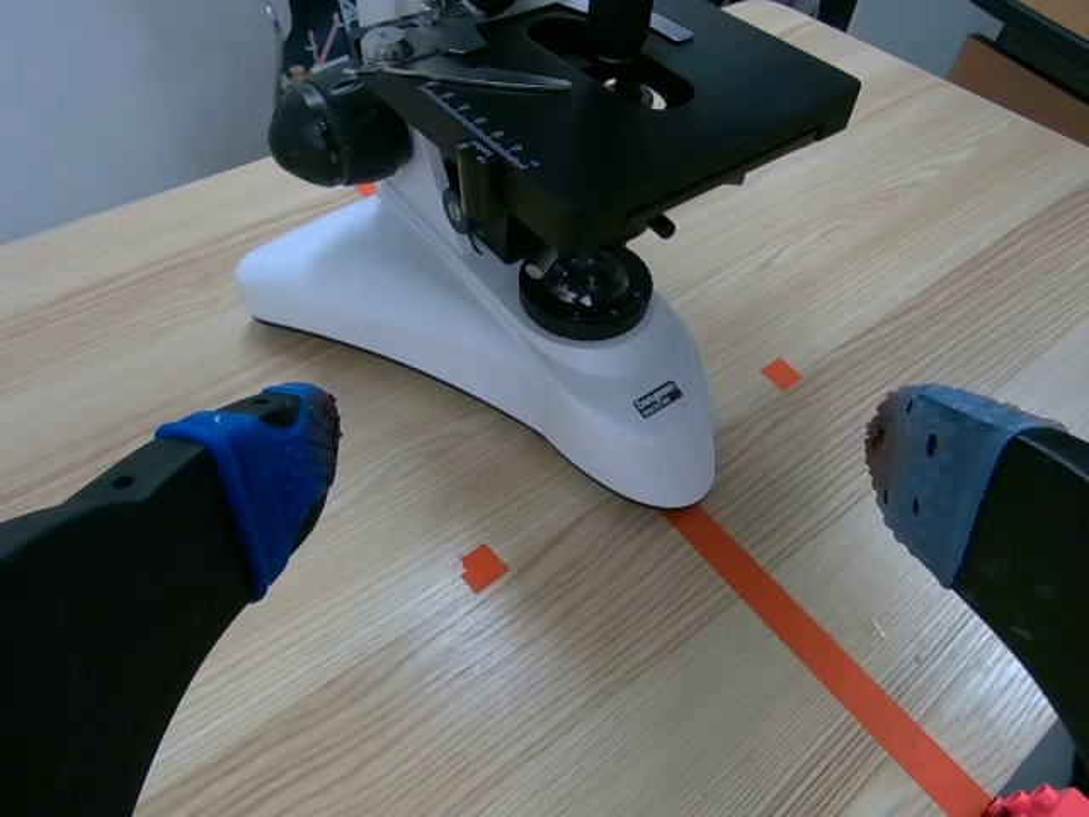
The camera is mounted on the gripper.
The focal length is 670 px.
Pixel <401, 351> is 29 mm above the tabletop.
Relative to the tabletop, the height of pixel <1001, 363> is 0 mm.
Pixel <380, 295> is 52 mm above the tabletop.
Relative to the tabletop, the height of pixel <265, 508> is 216 mm.
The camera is 301 mm above the tabletop.
